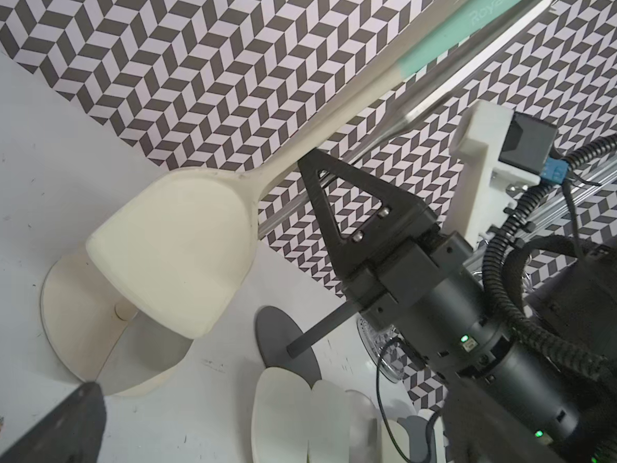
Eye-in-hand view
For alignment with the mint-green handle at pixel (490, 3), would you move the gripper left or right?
right

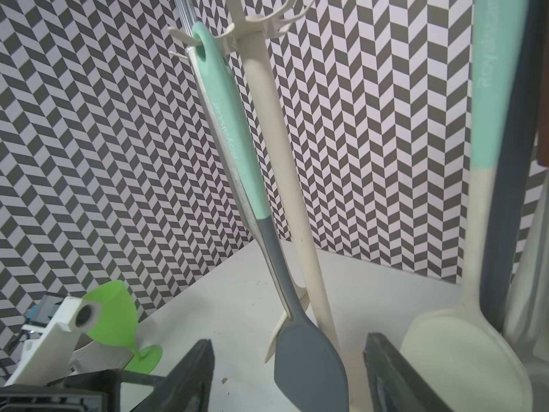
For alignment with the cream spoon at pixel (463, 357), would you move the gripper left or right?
right

